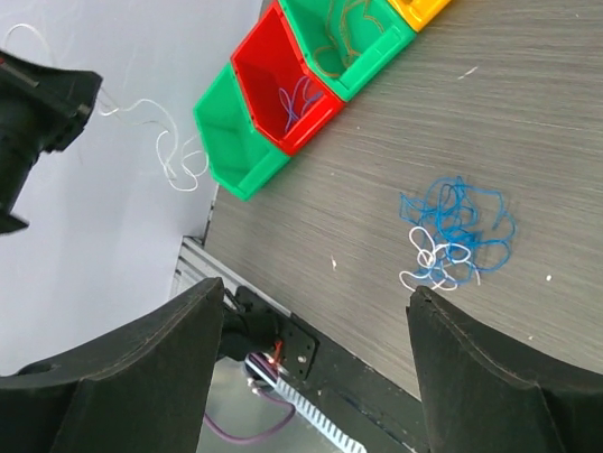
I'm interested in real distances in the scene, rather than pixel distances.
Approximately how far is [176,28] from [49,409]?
810mm

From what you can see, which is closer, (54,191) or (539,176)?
(539,176)

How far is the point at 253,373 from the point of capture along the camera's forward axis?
721mm

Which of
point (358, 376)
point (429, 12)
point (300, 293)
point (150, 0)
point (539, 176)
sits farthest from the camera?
point (150, 0)

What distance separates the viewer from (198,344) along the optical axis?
0.121 metres

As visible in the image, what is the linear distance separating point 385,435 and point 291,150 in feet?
1.317

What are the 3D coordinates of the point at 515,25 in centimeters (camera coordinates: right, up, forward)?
(22.4, 21.1, 45.1)

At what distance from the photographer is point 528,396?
61 millimetres

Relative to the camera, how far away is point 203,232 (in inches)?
35.96

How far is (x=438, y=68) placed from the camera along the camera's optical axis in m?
0.511

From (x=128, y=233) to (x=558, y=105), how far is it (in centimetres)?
71.6

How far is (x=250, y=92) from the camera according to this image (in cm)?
65.5

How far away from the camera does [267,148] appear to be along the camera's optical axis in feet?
2.387

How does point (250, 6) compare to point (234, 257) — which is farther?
point (250, 6)

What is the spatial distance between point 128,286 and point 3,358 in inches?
8.92

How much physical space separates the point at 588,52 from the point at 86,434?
491 mm

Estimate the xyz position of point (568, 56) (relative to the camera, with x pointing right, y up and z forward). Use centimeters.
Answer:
(25.8, 16.4, 41.2)

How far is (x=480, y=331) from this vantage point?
97 millimetres

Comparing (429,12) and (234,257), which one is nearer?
(429,12)

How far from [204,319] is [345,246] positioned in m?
0.479

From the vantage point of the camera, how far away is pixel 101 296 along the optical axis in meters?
0.832

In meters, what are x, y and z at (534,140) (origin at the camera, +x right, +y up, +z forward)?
(0.234, 0.086, 0.430)

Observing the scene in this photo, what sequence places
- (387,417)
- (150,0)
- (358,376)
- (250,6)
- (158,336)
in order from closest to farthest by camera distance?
1. (158,336)
2. (387,417)
3. (358,376)
4. (150,0)
5. (250,6)
